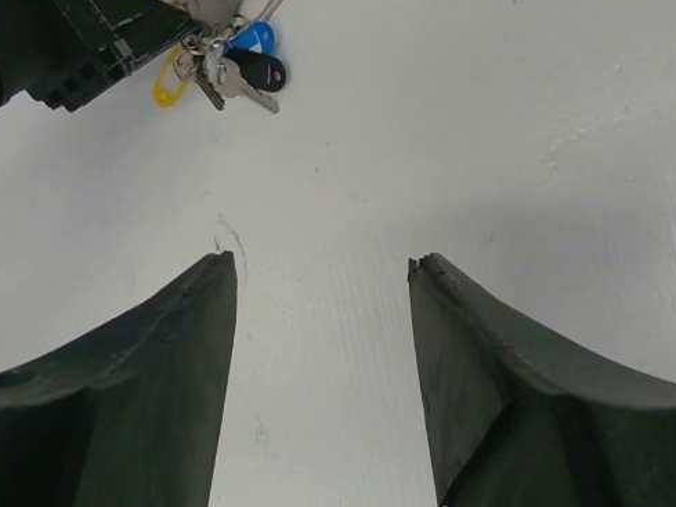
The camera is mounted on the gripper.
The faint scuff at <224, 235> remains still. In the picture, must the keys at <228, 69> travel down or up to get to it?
Down.
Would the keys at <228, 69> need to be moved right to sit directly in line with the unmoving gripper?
Yes.
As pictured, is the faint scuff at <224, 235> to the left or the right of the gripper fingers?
Left.
